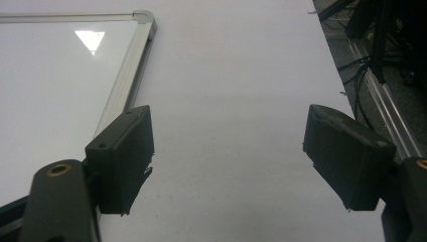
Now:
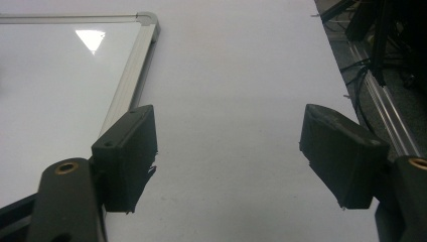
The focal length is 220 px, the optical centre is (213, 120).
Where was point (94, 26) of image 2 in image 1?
[91, 25]
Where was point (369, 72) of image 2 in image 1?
[368, 69]
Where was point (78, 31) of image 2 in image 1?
[76, 30]
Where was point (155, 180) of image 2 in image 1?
[151, 178]
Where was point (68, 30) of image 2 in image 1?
[67, 29]
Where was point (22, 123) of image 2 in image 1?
[19, 122]
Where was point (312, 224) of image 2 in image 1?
[307, 220]
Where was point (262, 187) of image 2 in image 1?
[257, 183]
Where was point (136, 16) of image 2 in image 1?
[133, 14]
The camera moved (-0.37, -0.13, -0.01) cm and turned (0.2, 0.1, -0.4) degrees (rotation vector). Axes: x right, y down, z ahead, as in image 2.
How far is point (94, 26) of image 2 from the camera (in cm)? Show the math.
Same point in image 1: (91, 25)
Lens distortion: small
With the camera's turn undone = (91, 25) rotated by (-0.2, -0.1, 0.4) degrees = (91, 25)
Shift in x = 91 - 94 = -3 px, too small to triangulate
Depth by eye ~ 25.5 cm
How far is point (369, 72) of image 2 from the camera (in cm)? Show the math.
Same point in image 1: (368, 69)
Lens distortion: small
With the camera's turn undone = (368, 69) rotated by (-0.2, -0.1, 0.4) degrees = (368, 71)
Shift in x = 368 - 369 = -1 px, too small to triangulate
Depth by eye ~ 113.5 cm
